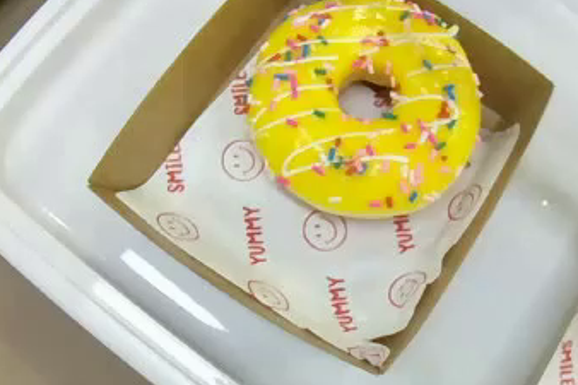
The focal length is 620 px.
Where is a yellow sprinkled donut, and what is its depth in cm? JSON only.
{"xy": [382, 168], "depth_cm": 22.1}
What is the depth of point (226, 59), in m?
0.249
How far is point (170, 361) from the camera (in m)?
0.215
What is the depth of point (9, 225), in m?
0.216
